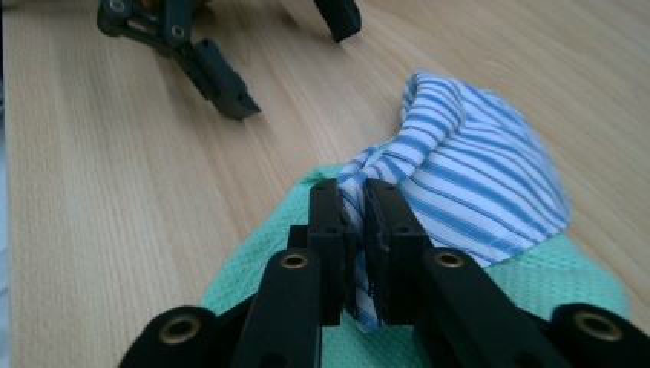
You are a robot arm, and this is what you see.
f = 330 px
Question: Tell me how far into the scene the point at (223, 137) sits, measured from the camera. (in centimetres) Format: JSON
Answer: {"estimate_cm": 17.3}

Question: Please tell me whether the point at (555, 92) or the point at (158, 224) is farther from the camera. Format: JSON
Answer: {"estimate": "point at (555, 92)"}

Question: Which sits in front relative to the camera, the striped cloth near (468, 184) or the point at (561, 170)? Format: JSON
Answer: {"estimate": "striped cloth near (468, 184)"}

